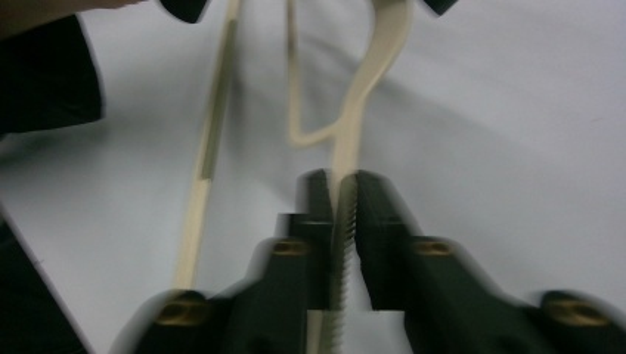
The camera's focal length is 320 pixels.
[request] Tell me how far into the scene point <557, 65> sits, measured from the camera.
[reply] Close to 22.0cm.
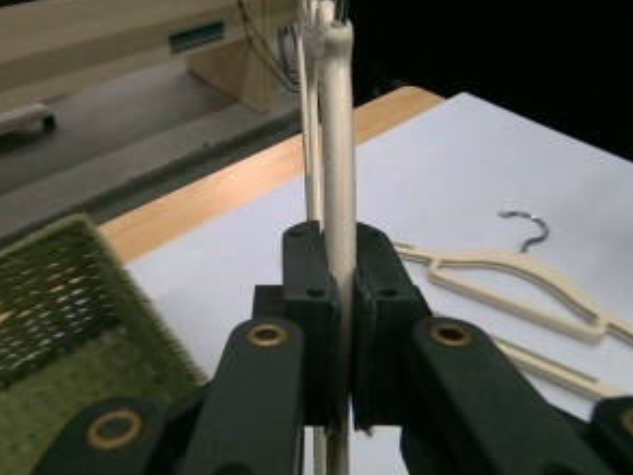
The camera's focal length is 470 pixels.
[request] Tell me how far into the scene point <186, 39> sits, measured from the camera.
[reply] Close to 150.6cm.
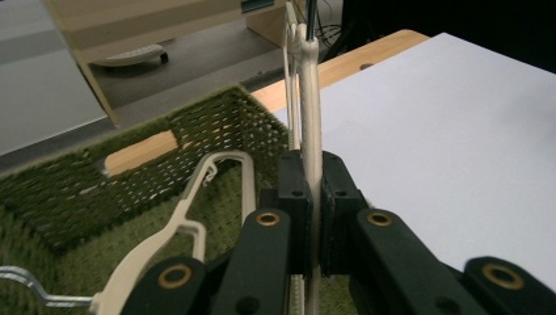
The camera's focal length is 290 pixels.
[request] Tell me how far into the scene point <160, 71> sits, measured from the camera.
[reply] Close to 172.5cm.
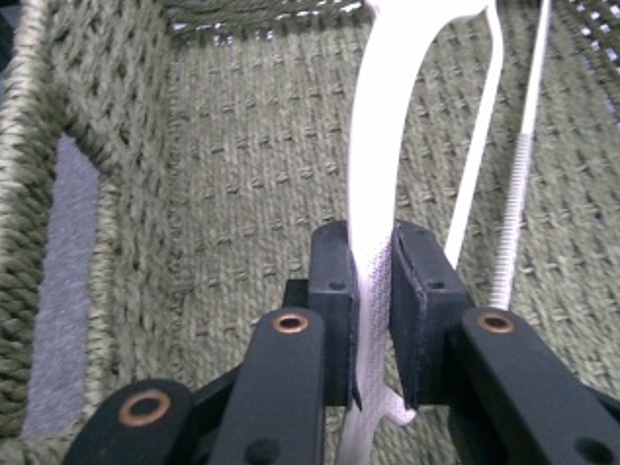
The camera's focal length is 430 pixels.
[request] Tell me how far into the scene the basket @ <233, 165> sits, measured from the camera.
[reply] Close to 22.8cm.
